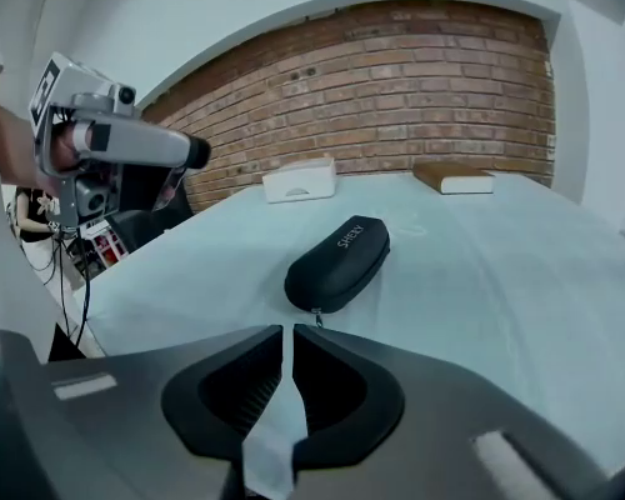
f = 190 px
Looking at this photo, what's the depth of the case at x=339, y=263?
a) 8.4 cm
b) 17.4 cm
b

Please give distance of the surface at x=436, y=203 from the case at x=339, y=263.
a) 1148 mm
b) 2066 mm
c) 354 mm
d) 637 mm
c

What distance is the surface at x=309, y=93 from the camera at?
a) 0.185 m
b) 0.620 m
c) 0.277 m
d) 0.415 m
b

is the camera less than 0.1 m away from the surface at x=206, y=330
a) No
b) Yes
a

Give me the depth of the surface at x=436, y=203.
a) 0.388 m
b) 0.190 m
a

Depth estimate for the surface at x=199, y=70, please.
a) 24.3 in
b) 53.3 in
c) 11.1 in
a

